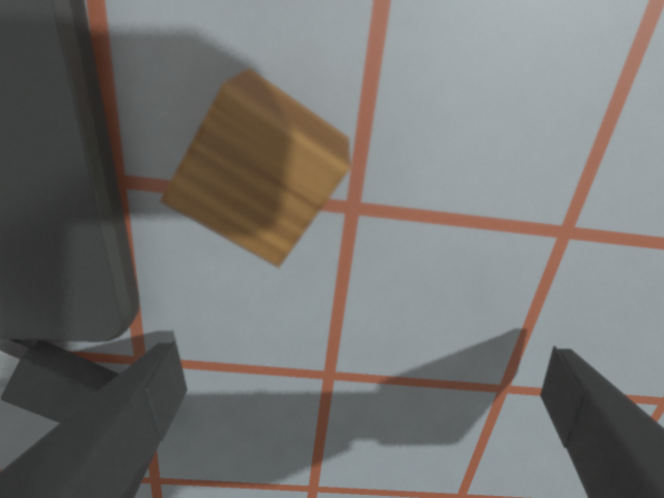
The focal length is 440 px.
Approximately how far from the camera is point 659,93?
0.289 feet

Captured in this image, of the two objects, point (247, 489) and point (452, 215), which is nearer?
point (452, 215)

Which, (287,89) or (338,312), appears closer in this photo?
(287,89)

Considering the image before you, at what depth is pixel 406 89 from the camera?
89 millimetres

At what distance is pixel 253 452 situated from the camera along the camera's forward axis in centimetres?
14.3

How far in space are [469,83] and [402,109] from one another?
15mm

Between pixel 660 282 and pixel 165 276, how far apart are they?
0.421ft

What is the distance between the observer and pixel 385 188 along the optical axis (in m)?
0.100

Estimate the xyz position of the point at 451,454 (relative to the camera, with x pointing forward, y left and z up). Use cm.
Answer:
(14.3, -4.0, -6.8)

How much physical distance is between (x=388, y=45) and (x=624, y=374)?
116mm

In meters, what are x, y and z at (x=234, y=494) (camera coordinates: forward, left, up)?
(0.153, 0.033, -0.085)

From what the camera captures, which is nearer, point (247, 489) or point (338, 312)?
point (338, 312)

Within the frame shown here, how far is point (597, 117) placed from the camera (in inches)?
3.57

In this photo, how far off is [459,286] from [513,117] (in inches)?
1.71

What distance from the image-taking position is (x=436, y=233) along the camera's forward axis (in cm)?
10.5

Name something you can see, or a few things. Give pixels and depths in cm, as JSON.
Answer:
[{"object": "cube", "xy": [258, 168], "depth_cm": 7.3}, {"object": "USB stick", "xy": [36, 375], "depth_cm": 11.7}]

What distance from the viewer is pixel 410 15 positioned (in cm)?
8.3

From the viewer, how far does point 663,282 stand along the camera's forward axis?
0.360 ft
